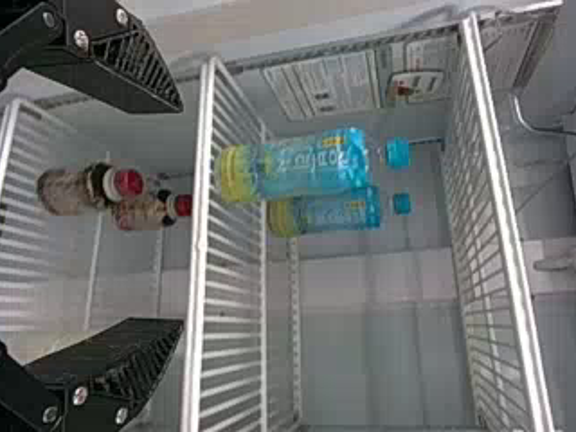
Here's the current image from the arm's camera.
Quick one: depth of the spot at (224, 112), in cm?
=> 47.8 centimeters
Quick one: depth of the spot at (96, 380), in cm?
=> 11.9 centimeters
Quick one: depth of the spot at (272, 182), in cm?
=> 41.8 centimeters
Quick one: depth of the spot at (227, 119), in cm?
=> 48.5 centimeters
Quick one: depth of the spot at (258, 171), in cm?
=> 42.0 centimeters
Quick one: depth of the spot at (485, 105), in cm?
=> 34.2 centimeters
